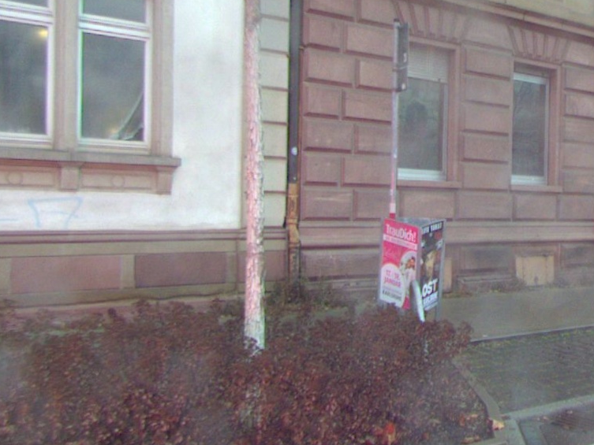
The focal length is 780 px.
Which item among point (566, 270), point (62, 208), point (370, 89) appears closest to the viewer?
point (62, 208)

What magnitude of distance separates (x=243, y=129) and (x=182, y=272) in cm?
183

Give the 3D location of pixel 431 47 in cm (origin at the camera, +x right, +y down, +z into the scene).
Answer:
(199, -250, 1145)

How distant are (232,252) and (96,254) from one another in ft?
5.15

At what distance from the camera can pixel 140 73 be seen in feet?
31.2

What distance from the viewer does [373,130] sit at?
1071cm

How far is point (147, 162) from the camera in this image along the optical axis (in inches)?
366

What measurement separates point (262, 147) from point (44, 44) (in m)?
2.61

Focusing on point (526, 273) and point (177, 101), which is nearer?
point (177, 101)

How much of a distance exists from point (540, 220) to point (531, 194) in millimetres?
470

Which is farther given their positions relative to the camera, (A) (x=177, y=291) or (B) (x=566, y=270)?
(B) (x=566, y=270)

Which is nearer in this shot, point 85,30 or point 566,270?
point 85,30

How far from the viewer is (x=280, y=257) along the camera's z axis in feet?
33.1

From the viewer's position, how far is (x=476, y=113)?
1161cm

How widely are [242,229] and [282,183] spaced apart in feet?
2.49

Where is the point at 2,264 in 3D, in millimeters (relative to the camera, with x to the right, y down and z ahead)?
(-2915, 403, 8623)

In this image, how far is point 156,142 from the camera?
9494 mm

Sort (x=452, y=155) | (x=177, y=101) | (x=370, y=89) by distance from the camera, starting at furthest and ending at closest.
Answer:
(x=452, y=155), (x=370, y=89), (x=177, y=101)

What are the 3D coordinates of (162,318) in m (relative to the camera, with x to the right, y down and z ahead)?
(-1.45, 1.04, 9.19)

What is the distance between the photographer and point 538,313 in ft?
31.6

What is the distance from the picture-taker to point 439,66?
454 inches

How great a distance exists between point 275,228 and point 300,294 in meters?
0.86

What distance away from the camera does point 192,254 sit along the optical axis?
9587 mm
